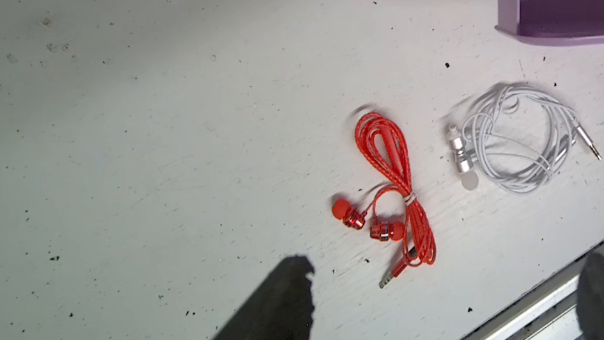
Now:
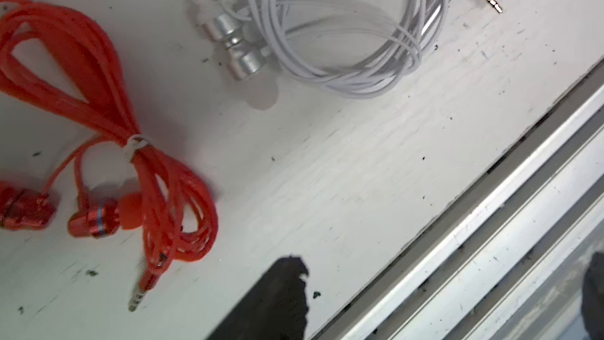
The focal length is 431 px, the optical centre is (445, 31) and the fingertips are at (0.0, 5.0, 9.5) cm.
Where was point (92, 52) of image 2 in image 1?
[399, 145]
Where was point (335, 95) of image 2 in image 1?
[502, 190]
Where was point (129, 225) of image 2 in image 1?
[395, 238]
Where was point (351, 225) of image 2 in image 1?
[496, 270]
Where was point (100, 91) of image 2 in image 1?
[400, 165]
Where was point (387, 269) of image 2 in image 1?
[509, 307]
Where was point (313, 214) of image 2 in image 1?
[477, 257]
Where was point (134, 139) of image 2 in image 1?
[412, 193]
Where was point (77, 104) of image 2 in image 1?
[390, 170]
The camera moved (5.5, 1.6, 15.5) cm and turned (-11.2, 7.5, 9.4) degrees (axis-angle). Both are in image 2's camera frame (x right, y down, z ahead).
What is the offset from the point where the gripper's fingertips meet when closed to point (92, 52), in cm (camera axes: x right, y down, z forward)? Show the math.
Same point in image 1: (399, 145)
Lens distortion: small
Without the rotation = (399, 145) rotated by (11.2, -7.5, -9.4) degrees = (356, 70)
Disparity in x = 356 − 92 = 264 px
Pixels from centre = 356 − 445 = -89 px
Depth = (focal length × move right − pixels from centre × move ahead) ÷ disparity = (431 × 5.5 − (-89) × 15.5) ÷ 264 = (2370.5 − (-1379.5)) ÷ 264 = 3750 ÷ 264 = 14.2 cm
Right of the camera = (x − centre x) × depth ÷ focal length = (92 − 445) × 14.2 ÷ 431 = -11.6 cm
Down from the camera = (y − centre y) × depth ÷ focal length = (52 − 31) × 14.2 ÷ 431 = 0.7 cm
From the fingertips = (right, down, depth) − fingertips = (-11.6, 0.7, 14.2) − (0.0, 5.0, 9.5) = (-11.6, -4.3, 4.7) cm
Would closing now pinch that exact spot? no
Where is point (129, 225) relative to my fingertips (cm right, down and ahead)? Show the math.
Same point in image 1: (395, 238)
Lens distortion: small
Without the rotation = (395, 238) rotated by (11.2, -7.5, -9.4) degrees = (369, 154)
Disparity in x = 369 − 129 = 240 px
Pixels from centre = 369 − 445 = -76 px
Depth = (focal length × move right − pixels from centre × move ahead) ÷ disparity = (431 × 5.5 − (-76) × 15.5) ÷ 240 = (2370.5 − (-1178)) ÷ 240 = 3548.5 ÷ 240 = 14.8 cm
Right of the camera ≈ -10.9 cm
Down from the camera ≈ 6.3 cm
From the fingertips = (right, down, depth) − fingertips = (-10.9, 6.3, 14.8) − (0.0, 5.0, 9.5) = (-10.9, 1.3, 5.3) cm
Would closing now pinch that exact spot? no
